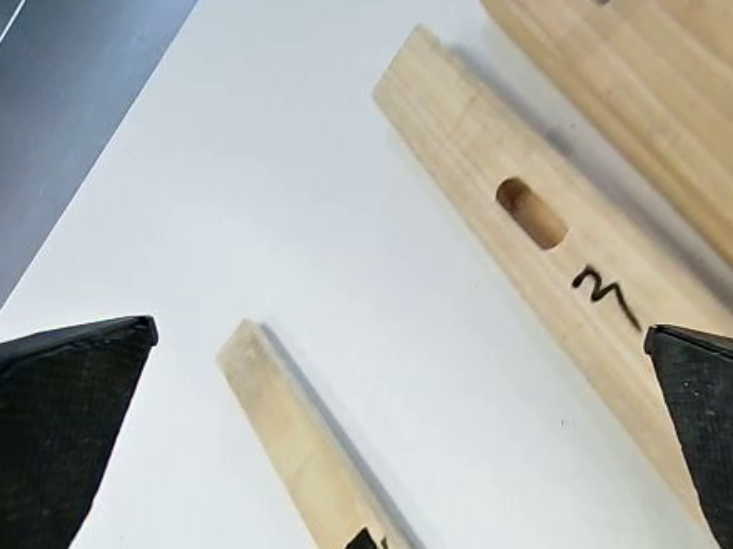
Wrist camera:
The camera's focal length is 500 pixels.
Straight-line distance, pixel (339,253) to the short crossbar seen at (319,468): ninety-four millimetres.
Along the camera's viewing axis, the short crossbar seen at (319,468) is one hundred eighty-six millimetres out.
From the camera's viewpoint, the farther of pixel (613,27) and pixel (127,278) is pixel (127,278).
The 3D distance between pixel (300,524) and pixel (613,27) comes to two hundred seven millimetres.
